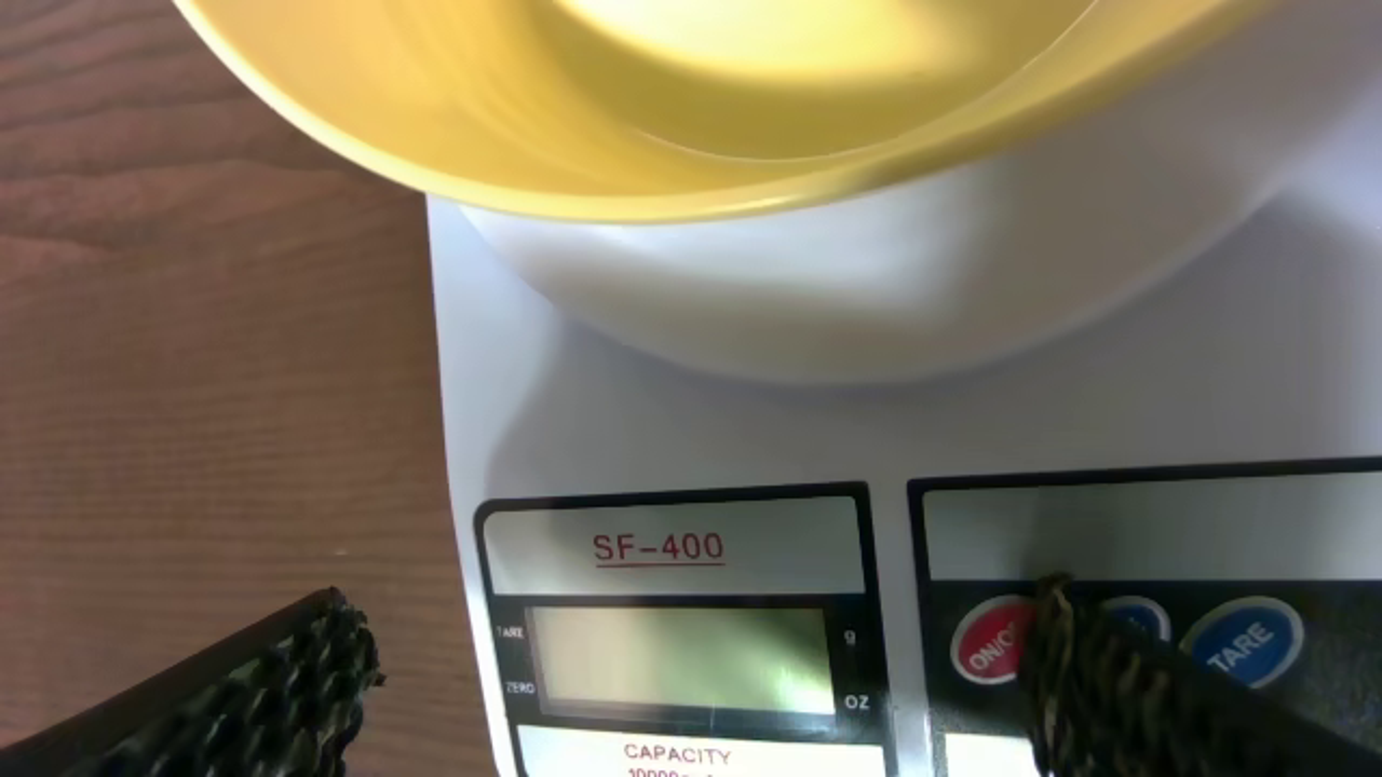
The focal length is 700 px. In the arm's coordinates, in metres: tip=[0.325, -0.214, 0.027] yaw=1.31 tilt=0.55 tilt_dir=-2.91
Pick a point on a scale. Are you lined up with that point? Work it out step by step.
Scale: at (692, 432)
Spot straight below the gripper: (720, 605)
Error right in the image ~ -0.004 m
Error up in the image ~ 0.027 m
Image right, in the arm's axes = (cos(yaw), sin(yaw)) = (cos(1.31), sin(1.31)) = (0.258, 0.966)
Image up, in the arm's axes = (-sin(yaw), cos(yaw)) = (-0.966, 0.258)
Move = error right * image right + error up * image up = -0.004 * (0.258, 0.966) + 0.027 * (-0.966, 0.258) = (-0.027, 0.003) m
Target = tip + move = (0.325, -0.214) + (-0.027, 0.003) = (0.298, -0.211) m
Length of the move = sqrt((-0.027)**2 + 0.003**2) = 0.027 m
Lined up (within 0.02 m)? 0.027 >= 0.02, so no
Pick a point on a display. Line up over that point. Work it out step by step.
Display: at (648, 674)
Spot straight below the gripper: (720, 605)
Error right in the image ~ -0.013 m
Error up in the image ~ -0.014 m
Image right, in the arm's axes = (cos(yaw), sin(yaw)) = (cos(1.31), sin(1.31)) = (0.258, 0.966)
Image up, in the arm's axes = (-sin(yaw), cos(yaw)) = (-0.966, 0.258)
Move = error right * image right + error up * image up = -0.013 * (0.258, 0.966) + (-0.014) * (-0.966, 0.258) = (0.010, -0.016) m
Target = tip + move = (0.325, -0.214) + (0.010, -0.016) = (0.335, -0.230) m
Length of the move = sqrt(0.010**2 + (-0.016)**2) = 0.019 m
Lined up before the move (within 0.02 m)? 0.019 < 0.02, so yes
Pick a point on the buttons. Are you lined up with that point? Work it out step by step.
Buttons: at (1242, 644)
Spot straight below the gripper: (720, 605)
Error right in the image ~ 0.070 m
Error up in the image ~ 0.001 m
Image right, in the arm's axes = (cos(yaw), sin(yaw)) = (cos(1.31), sin(1.31)) = (0.258, 0.966)
Image up, in the arm's axes = (-sin(yaw), cos(yaw)) = (-0.966, 0.258)
Move = error right * image right + error up * image up = 0.070 * (0.258, 0.966) + 0.001 * (-0.966, 0.258) = (0.017, 0.068) m
Target = tip + move = (0.325, -0.214) + (0.017, 0.068) = (0.342, -0.146) m
Length of the move = sqrt(0.017**2 + 0.068**2) = 0.070 m
Lined up (within 0.02 m)? 0.070 >= 0.02, so no
